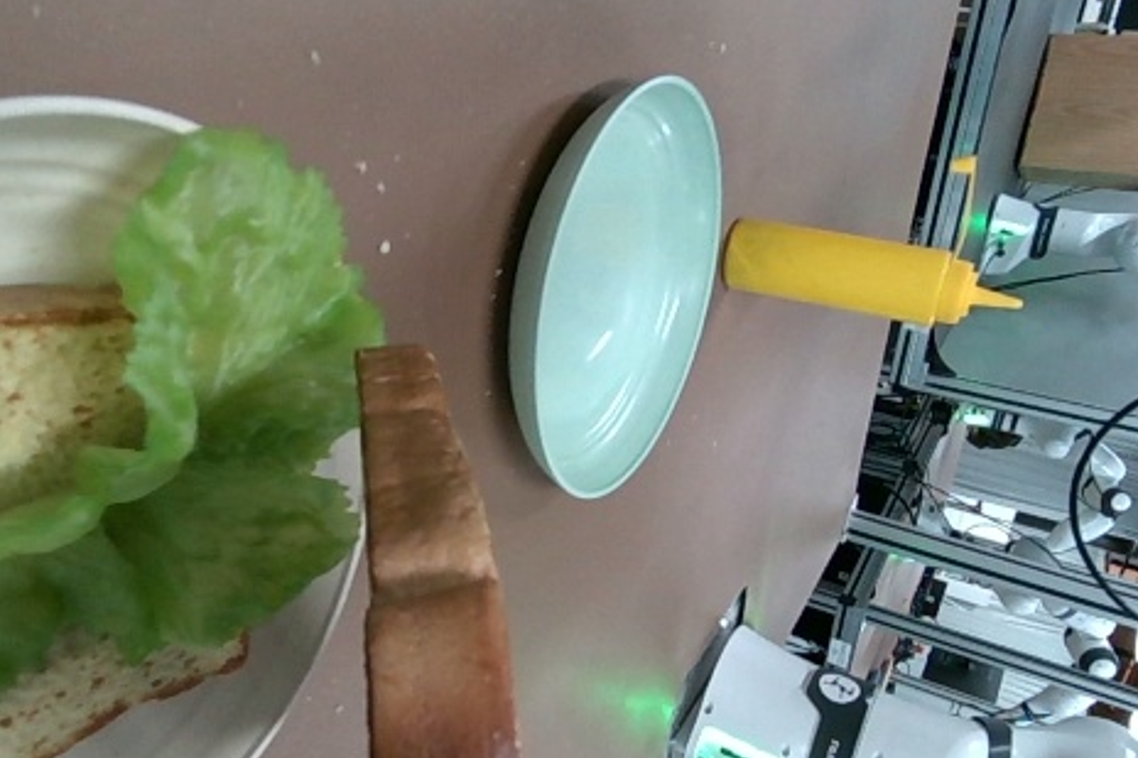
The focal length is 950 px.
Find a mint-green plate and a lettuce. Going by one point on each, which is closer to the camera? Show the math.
Mint-green plate: pixel (619, 258), depth ≈ 47.3 cm
Lettuce: pixel (190, 535), depth ≈ 22.5 cm
Compare the depths: 22.5 < 47.3
Answer: lettuce
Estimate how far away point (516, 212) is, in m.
0.386
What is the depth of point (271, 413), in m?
0.236
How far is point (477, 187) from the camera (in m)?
0.358
